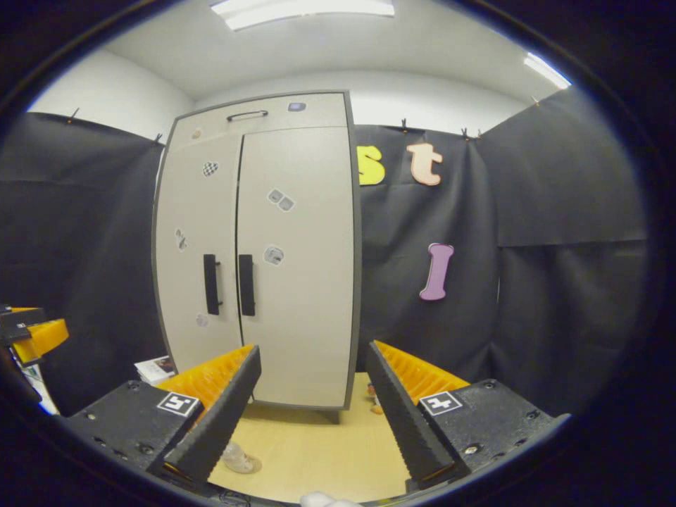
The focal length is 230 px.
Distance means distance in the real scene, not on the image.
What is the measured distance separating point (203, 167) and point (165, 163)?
141 mm

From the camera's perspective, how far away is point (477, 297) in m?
0.96

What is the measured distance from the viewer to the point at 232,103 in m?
0.44

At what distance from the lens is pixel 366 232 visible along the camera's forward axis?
989 millimetres

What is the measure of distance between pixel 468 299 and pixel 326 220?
0.91 metres

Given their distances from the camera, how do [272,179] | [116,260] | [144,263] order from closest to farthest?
1. [272,179]
2. [116,260]
3. [144,263]

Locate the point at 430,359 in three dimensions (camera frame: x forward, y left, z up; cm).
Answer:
(98.7, -50.5, -61.5)

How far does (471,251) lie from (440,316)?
383 millimetres

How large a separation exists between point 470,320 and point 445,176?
82.5 centimetres

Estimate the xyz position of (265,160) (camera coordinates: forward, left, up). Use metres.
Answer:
(0.442, 0.153, 0.237)

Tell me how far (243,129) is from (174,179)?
0.23 metres

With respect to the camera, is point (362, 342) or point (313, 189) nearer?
point (313, 189)

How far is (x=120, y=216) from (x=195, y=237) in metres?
0.79

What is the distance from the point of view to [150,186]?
2.773ft

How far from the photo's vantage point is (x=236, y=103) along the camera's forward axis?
440mm

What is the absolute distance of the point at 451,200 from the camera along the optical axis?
0.97 m

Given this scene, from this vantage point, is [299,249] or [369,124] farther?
[369,124]

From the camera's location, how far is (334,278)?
45.9 centimetres

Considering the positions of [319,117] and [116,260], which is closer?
[319,117]

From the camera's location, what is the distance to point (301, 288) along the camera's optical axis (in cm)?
45.3

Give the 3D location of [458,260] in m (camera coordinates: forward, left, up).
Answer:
(0.973, -0.584, -0.032)

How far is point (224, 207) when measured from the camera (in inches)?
17.46

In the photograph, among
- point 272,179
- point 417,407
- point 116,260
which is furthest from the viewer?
point 116,260
